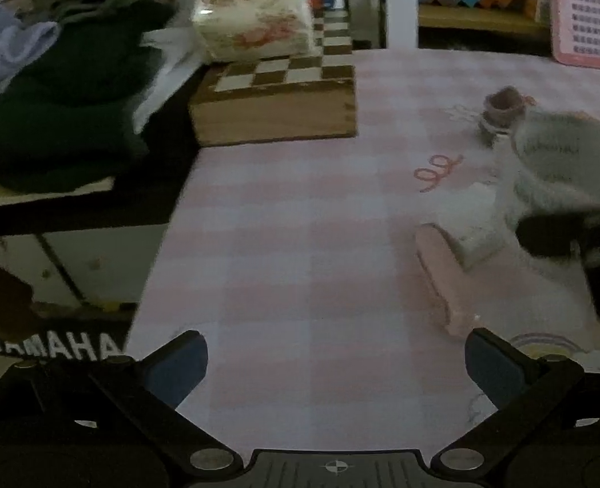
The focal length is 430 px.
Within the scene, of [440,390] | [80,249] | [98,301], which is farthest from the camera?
[98,301]

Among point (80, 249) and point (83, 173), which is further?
point (80, 249)

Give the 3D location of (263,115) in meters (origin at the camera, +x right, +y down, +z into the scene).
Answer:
(-0.033, -0.110, 0.358)

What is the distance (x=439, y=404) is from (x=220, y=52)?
358mm

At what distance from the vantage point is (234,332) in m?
0.238

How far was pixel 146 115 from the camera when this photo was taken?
1.220 feet

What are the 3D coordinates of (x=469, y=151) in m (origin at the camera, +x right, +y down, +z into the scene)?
(0.143, -0.078, 0.336)

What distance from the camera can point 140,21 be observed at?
1.377ft

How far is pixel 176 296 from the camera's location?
262mm

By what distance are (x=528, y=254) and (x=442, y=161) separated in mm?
189

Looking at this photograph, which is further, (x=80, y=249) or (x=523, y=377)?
(x=80, y=249)

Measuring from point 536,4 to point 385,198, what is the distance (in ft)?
1.464

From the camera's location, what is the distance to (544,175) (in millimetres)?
199

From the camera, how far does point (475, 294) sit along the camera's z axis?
0.769ft

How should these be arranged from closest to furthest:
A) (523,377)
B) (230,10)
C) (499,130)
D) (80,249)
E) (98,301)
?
(523,377)
(499,130)
(230,10)
(80,249)
(98,301)

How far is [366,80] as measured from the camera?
1.479 feet

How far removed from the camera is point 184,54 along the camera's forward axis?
417 millimetres

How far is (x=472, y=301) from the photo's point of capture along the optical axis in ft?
0.700

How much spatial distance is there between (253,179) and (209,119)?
7.6 centimetres

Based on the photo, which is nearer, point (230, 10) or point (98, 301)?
point (230, 10)

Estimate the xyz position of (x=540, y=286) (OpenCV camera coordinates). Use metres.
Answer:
(0.146, 0.027, 0.231)

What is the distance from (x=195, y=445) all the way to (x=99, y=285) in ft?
3.602

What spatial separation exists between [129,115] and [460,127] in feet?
0.969
